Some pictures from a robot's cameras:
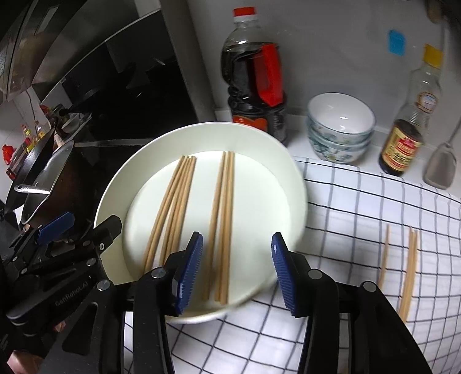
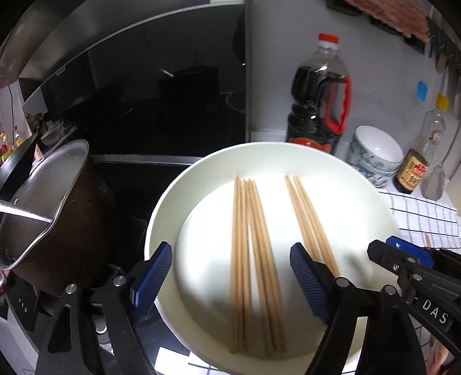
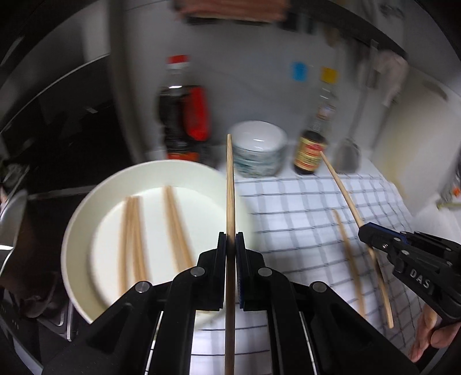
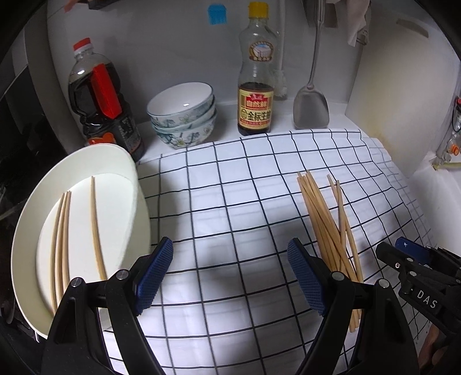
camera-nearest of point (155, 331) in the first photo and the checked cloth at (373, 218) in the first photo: point (155, 331) in the first photo
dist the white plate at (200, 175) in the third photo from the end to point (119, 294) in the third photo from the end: 197 millimetres
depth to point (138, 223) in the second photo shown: 262 millimetres
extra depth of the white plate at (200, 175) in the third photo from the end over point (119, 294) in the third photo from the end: 186 millimetres
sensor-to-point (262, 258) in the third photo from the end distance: 194 millimetres
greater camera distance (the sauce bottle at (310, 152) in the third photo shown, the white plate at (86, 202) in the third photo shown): the sauce bottle
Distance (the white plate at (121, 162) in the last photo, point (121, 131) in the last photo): 74 millimetres
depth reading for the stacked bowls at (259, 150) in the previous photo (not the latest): 315 millimetres
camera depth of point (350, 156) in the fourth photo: 293 millimetres
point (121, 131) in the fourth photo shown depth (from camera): 244 millimetres
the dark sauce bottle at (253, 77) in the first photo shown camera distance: 237 millimetres
